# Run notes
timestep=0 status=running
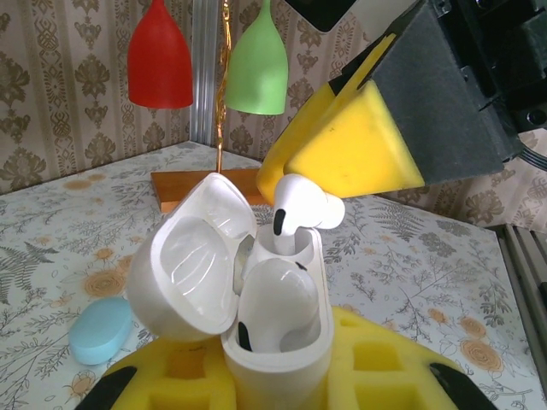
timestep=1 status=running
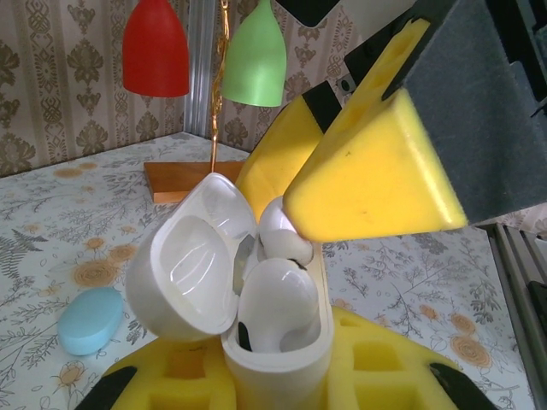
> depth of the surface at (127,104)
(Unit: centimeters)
about 67.5 cm
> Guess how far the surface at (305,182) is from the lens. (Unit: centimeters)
about 8.0 cm
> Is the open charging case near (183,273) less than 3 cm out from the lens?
no
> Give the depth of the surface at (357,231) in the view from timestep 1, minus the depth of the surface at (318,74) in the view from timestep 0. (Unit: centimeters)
-62.9 cm
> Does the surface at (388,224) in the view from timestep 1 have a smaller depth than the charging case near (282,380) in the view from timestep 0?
no
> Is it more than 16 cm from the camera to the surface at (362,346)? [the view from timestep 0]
no
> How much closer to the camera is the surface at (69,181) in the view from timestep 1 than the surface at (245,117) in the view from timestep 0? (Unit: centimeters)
30.8 cm
